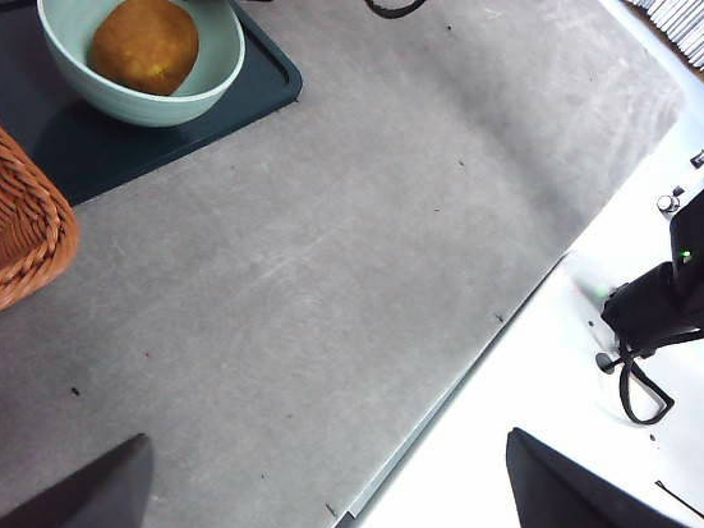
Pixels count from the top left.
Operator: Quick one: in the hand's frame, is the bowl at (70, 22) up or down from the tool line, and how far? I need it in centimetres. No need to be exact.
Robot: Up 11 centimetres.
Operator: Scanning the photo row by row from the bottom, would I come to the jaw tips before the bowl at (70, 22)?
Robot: Yes.
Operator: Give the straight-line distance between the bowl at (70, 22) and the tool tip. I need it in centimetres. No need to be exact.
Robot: 37 centimetres.
